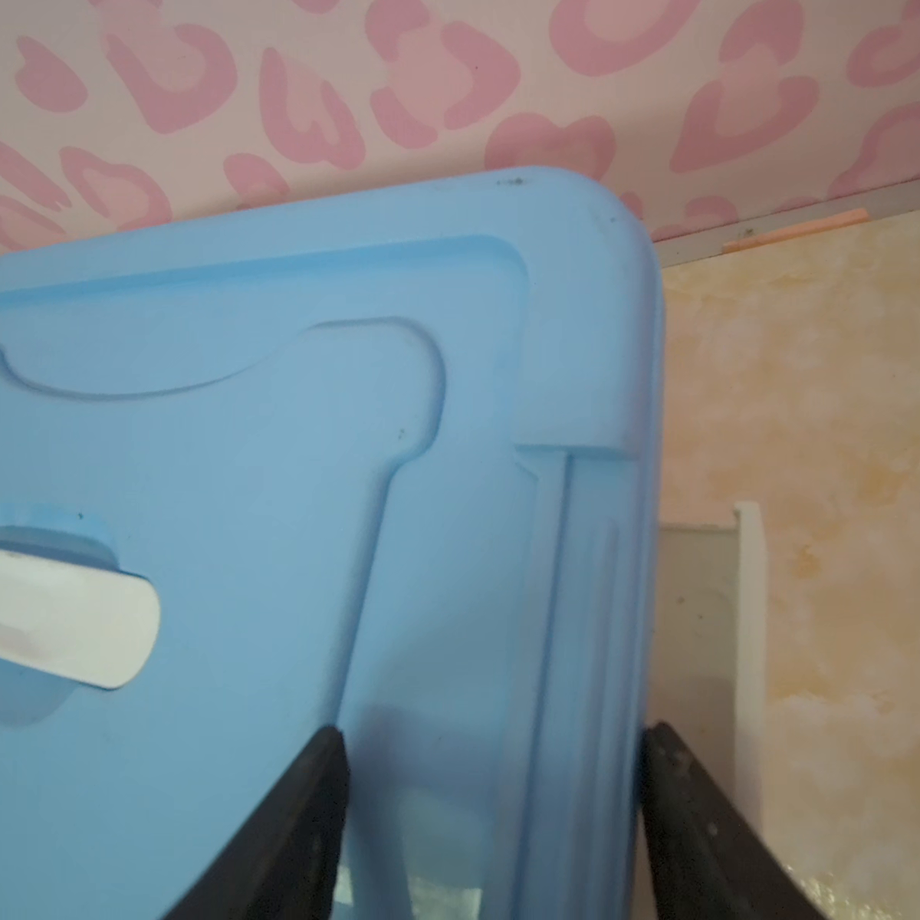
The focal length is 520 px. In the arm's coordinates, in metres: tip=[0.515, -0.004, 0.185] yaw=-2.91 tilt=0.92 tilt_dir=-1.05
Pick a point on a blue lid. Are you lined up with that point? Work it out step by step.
Blue lid: pixel (321, 413)
Where the gripper would land if lowered vertically: (482, 756)
Error right in the image ≈ -0.041 m
Error up in the image ≈ 0.070 m
Image right, in the arm's axes = (cos(yaw), sin(yaw)) = (cos(-2.91), sin(-2.91)) = (-0.973, -0.230)
Image up, in the arm's axes = (-sin(yaw), cos(yaw)) = (0.230, -0.973)
Move = error right * image right + error up * image up = -0.041 * (-0.973, -0.230) + 0.070 * (0.230, -0.973) = (0.056, -0.059) m
Goal = tip + move = (0.515, -0.004) + (0.056, -0.059) = (0.571, -0.063) m
Length of the move = sqrt(0.056^2 + (-0.059)^2) = 0.081 m
Lined up (within 0.02 m)? 0.081 >= 0.02, so no
